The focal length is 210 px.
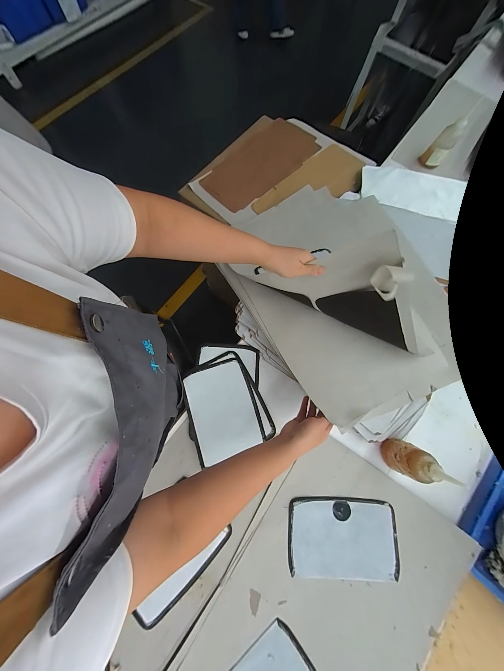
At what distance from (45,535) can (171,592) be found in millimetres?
463

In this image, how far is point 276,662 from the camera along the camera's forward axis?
15.10 inches

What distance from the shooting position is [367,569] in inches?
16.53

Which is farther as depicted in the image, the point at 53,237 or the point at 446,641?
the point at 446,641

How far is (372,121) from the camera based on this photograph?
1.31 metres

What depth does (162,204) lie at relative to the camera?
0.29 m

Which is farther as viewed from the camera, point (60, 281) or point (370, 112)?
point (370, 112)

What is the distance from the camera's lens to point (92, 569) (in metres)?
0.16

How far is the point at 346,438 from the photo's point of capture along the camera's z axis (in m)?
0.49

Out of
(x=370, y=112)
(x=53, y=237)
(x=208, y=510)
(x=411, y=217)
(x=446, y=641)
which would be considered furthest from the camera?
(x=370, y=112)

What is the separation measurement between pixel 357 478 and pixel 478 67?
1419mm

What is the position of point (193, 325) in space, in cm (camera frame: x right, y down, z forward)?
(-35.3, -6.3, 129.1)

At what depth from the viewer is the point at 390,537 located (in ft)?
1.40

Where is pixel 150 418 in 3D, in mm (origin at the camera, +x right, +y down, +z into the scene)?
(-101, 83, 211)

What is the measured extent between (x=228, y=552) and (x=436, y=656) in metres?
0.42

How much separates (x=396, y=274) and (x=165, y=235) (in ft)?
1.08

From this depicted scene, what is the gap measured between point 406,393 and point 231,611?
55.1cm

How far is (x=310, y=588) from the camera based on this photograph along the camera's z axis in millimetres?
417

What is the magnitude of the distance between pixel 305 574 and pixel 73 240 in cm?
65.8

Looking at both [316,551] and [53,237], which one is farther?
[316,551]

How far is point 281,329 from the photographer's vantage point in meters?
0.49

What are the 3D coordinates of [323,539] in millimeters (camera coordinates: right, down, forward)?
(148, 418, 435)

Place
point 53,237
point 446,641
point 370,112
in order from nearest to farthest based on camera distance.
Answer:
point 53,237 → point 446,641 → point 370,112
